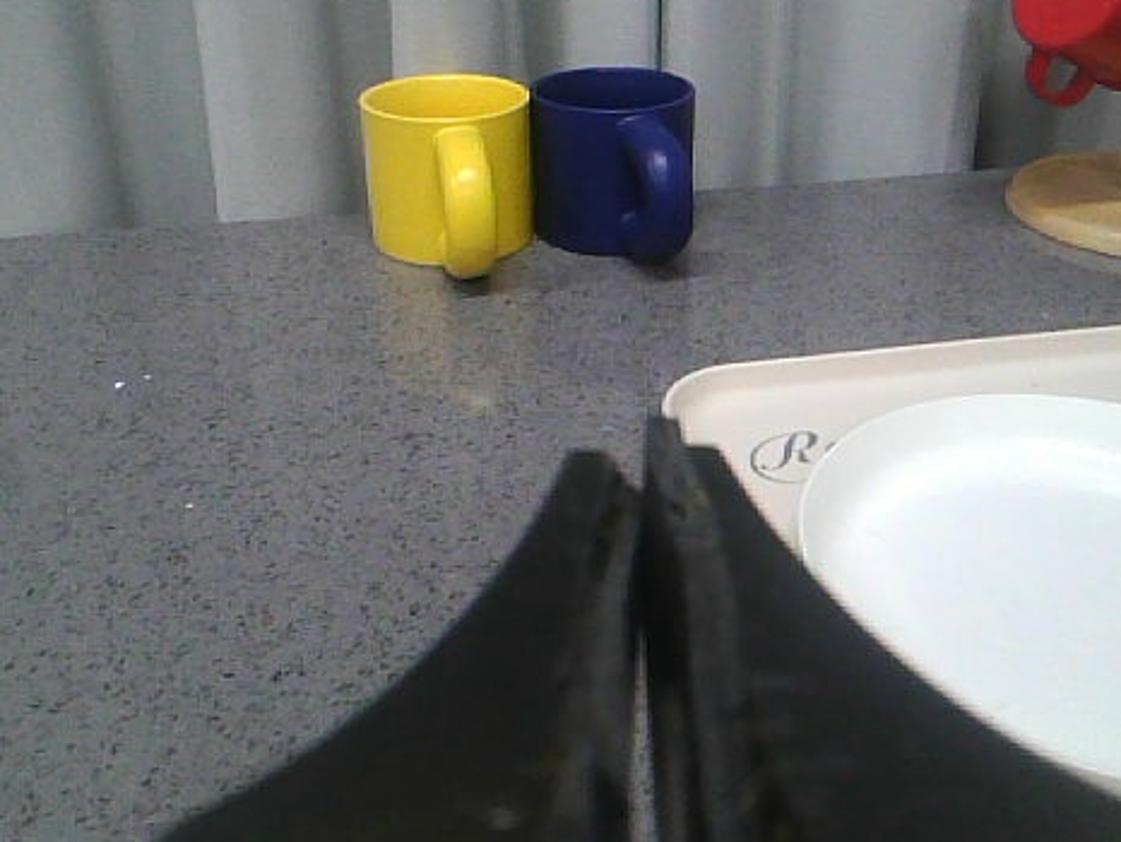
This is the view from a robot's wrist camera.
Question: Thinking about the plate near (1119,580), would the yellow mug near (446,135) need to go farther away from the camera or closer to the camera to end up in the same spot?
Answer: closer

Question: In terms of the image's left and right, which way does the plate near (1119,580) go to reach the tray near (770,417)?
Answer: left

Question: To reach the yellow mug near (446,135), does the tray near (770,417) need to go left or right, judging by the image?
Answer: left

